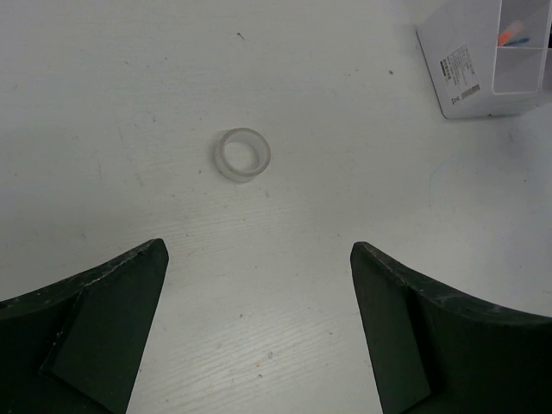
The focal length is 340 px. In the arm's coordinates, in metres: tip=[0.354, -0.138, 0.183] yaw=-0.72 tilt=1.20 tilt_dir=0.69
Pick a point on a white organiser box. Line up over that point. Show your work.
White organiser box: at (481, 79)
Going straight down, the gripper lands at: (191, 277)
Error right in the picture ≈ 0.316 m
Error up in the picture ≈ 0.240 m
Picture right, in the arm's axes = (cos(yaw), sin(yaw)) = (cos(-0.72), sin(-0.72)) = (0.752, -0.659)
Picture up, in the arm's axes = (-sin(yaw), cos(yaw)) = (0.659, 0.752)
Move = error right × picture right + error up × picture up = 0.316 × (0.752, -0.659) + 0.240 × (0.659, 0.752) = (0.396, -0.028) m
Goal = tip + move = (0.354, -0.138) + (0.396, -0.028) = (0.750, -0.166) m
Length of the move = √(0.396² + (-0.028)²) = 0.397 m
Lined up to begin with (within 0.02 m)? 0.397 ≥ 0.02, so no
